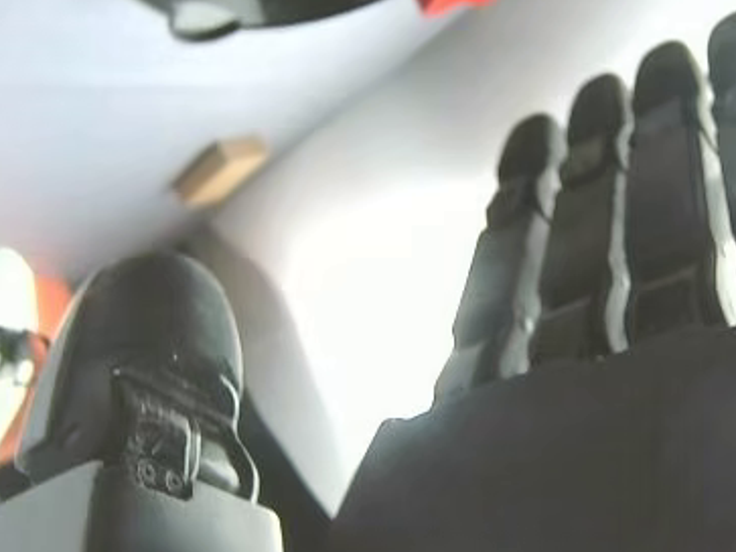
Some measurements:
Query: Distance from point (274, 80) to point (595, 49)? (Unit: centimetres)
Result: Approximately 18.3 centimetres.
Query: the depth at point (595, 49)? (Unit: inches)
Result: Approximately 14.8 inches.
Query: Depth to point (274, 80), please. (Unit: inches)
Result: Approximately 14.9 inches.
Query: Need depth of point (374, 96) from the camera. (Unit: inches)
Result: Approximately 18.4 inches.
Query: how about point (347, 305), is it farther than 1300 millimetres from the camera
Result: No.
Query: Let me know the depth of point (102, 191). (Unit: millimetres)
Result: Approximately 433 millimetres.
